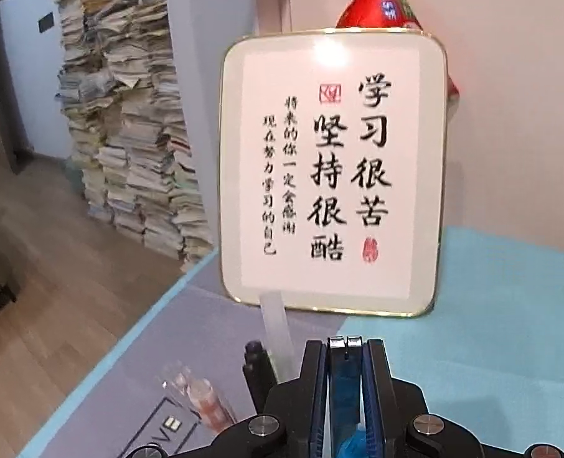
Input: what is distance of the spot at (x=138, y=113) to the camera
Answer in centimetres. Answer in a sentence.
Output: The estimated depth of the spot at (x=138, y=113) from the camera is 105.5 centimetres.
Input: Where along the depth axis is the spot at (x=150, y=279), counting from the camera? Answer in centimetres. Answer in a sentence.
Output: In this image, the depth of the spot at (x=150, y=279) is roughly 125.5 centimetres.
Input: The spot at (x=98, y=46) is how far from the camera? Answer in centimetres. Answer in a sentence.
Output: The depth of the spot at (x=98, y=46) is 103.1 centimetres.
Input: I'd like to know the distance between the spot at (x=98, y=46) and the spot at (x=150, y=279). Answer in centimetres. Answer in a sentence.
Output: The straight-line distance between the spot at (x=98, y=46) and the spot at (x=150, y=279) is 79.0 centimetres.
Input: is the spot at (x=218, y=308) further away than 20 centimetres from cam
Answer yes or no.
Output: Yes
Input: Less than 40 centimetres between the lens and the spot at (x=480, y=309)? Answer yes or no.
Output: Yes
